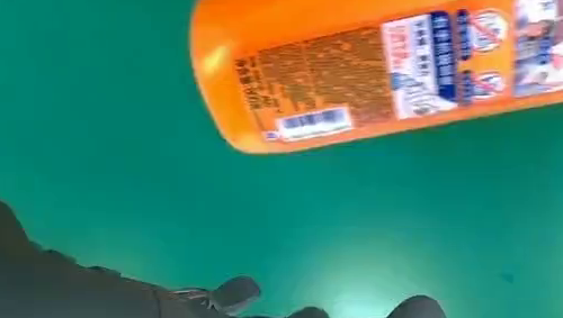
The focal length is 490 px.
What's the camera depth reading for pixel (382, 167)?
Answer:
approx. 30.8 centimetres
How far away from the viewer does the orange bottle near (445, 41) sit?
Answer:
approx. 18.4 centimetres
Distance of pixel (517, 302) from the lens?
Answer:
approx. 38.2 centimetres
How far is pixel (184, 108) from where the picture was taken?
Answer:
approx. 30.0 centimetres
